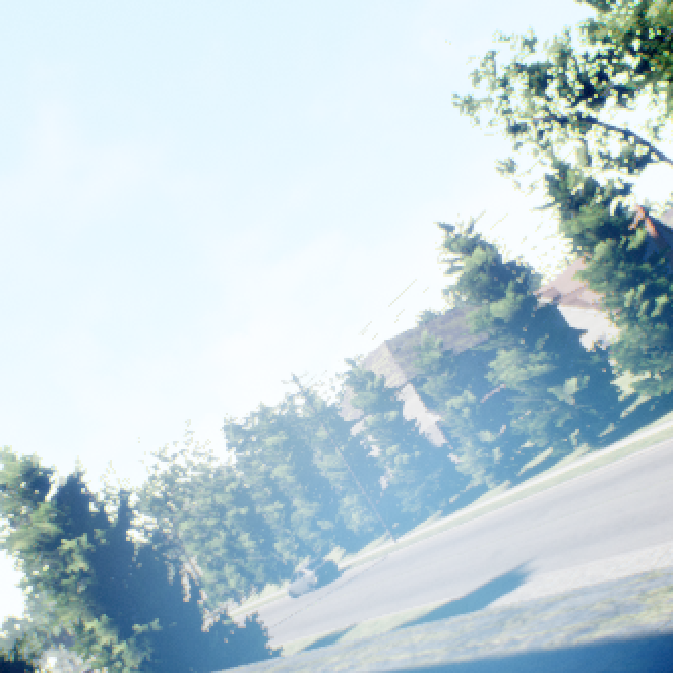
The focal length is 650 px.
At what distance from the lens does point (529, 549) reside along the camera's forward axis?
1831 centimetres

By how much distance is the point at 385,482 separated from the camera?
50.6m

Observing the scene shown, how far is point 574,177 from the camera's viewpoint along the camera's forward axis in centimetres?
2632

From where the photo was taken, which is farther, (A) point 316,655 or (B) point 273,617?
(B) point 273,617

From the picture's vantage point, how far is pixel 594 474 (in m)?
23.4

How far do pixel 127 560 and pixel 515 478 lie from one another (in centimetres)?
2257

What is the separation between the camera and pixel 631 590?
3536mm

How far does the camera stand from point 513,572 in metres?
17.0

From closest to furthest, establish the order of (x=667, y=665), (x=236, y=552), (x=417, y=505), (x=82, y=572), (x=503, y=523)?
1. (x=667, y=665)
2. (x=82, y=572)
3. (x=503, y=523)
4. (x=417, y=505)
5. (x=236, y=552)

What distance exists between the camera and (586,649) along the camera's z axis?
107 inches

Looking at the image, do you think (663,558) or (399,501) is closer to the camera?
(663,558)

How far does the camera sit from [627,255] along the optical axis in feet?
82.4

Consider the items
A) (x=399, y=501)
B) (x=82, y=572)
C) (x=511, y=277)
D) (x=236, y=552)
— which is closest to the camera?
(x=82, y=572)

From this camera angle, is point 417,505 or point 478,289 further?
point 417,505

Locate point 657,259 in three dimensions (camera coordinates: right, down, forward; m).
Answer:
(11.97, -2.73, 25.04)

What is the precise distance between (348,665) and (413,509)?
32549 millimetres

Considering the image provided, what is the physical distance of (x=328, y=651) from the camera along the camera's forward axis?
650 cm

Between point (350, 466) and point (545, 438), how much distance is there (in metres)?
12.8

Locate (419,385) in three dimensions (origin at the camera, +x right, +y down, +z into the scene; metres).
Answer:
(5.85, 3.58, 45.70)

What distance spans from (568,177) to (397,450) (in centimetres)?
1748

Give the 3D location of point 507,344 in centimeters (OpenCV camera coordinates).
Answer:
(762, 48, 2935)

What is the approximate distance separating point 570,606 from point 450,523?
29.3 meters

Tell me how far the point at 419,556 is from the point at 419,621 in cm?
1127
